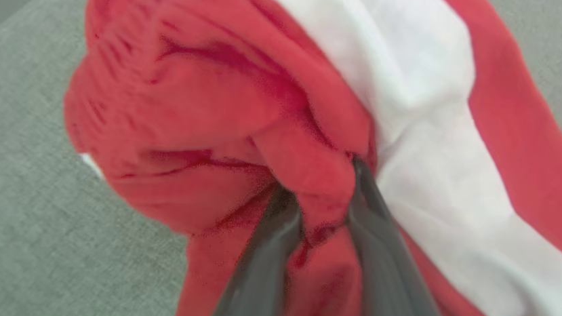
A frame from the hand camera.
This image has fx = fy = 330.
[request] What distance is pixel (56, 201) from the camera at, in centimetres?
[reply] 12.7 cm
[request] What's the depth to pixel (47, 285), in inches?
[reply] 4.7 in
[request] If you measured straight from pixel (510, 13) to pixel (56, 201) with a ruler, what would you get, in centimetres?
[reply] 25.6 cm
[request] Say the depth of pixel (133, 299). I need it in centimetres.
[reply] 12.2 cm
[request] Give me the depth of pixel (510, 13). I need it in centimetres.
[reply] 18.9 cm
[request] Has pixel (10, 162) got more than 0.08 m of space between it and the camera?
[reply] yes
